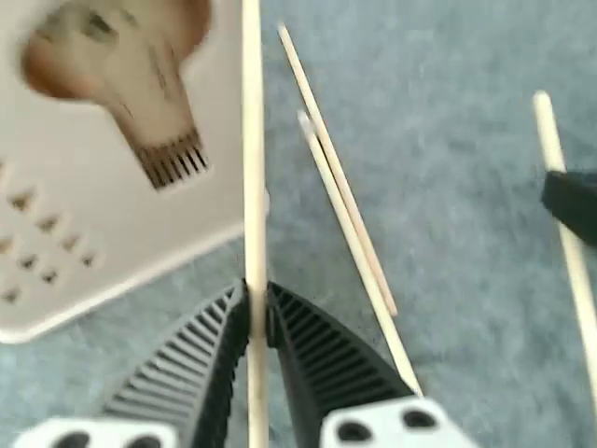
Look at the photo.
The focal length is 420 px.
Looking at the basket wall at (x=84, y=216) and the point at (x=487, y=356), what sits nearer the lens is the basket wall at (x=84, y=216).
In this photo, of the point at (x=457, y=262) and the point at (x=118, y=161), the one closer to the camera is the point at (x=118, y=161).
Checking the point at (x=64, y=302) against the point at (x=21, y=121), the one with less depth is the point at (x=21, y=121).
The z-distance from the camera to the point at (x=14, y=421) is 6.9 inches.
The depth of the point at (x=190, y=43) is 4.7 inches.
